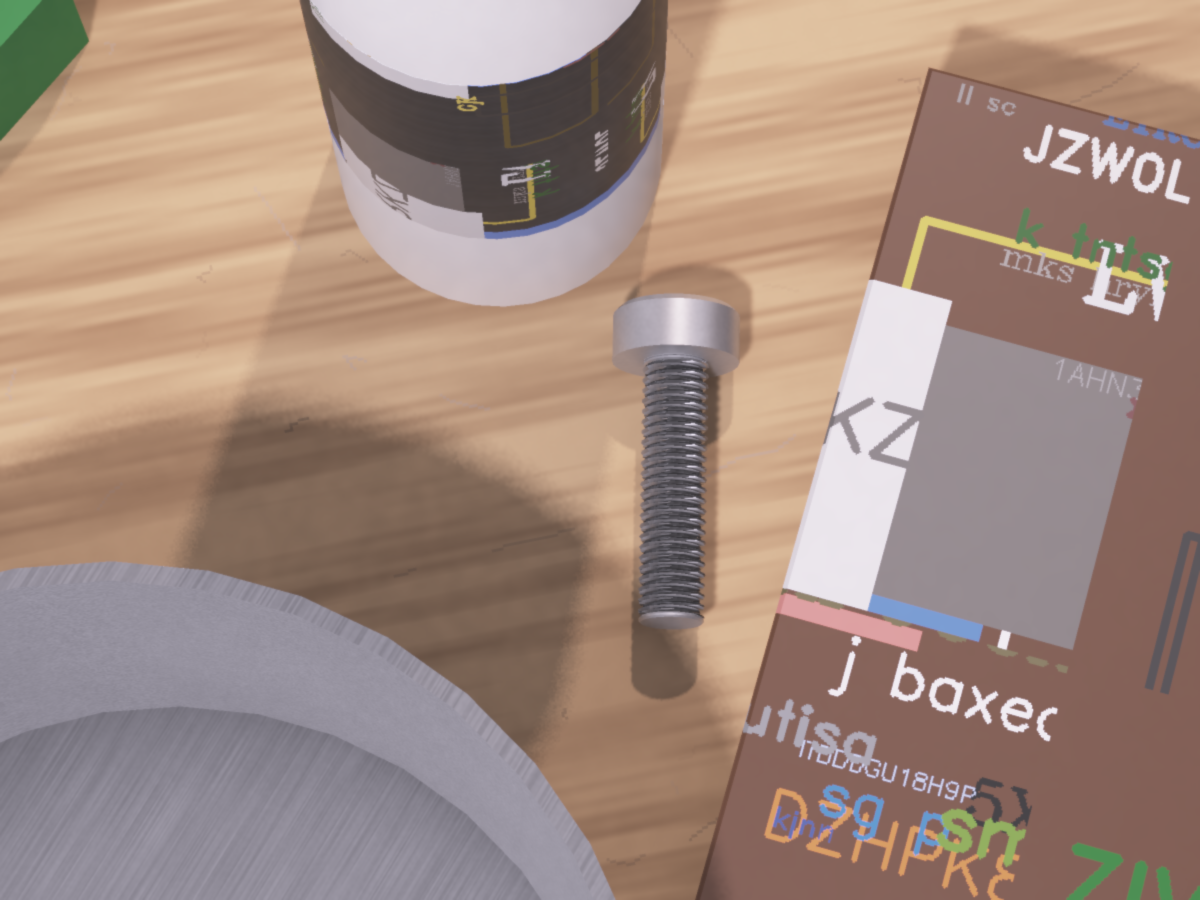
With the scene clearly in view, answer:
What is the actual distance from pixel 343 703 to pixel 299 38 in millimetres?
140

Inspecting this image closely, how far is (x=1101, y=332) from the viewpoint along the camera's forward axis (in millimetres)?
613

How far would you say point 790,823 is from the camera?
592 mm

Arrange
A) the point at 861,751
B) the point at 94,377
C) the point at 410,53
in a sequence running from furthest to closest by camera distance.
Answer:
the point at 94,377 → the point at 861,751 → the point at 410,53

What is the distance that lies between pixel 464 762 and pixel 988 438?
10.7 cm

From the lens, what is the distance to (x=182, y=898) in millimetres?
623

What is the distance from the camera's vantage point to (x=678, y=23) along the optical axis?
668 mm

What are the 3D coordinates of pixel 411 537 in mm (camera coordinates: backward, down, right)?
(-643, 16, -34)

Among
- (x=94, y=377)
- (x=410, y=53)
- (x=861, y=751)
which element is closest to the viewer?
(x=410, y=53)

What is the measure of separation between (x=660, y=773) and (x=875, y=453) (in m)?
0.072

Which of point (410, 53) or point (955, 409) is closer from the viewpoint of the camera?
point (410, 53)

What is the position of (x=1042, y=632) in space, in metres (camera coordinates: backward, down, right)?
(-0.600, 0.031, 0.074)

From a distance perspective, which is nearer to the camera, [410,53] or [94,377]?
[410,53]

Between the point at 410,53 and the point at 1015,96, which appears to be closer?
the point at 410,53

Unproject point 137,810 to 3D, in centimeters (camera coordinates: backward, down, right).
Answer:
(-62.7, 6.3, -8.1)

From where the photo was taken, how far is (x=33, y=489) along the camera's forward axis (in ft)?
2.119

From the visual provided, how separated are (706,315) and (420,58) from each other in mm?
112

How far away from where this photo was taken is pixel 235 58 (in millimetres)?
667

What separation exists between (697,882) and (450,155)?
0.140m

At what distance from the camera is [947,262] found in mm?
616

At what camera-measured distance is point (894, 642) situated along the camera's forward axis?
59.9 centimetres

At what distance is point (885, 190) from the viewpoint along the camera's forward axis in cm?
66.0

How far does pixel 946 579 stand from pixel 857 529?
0.017 metres
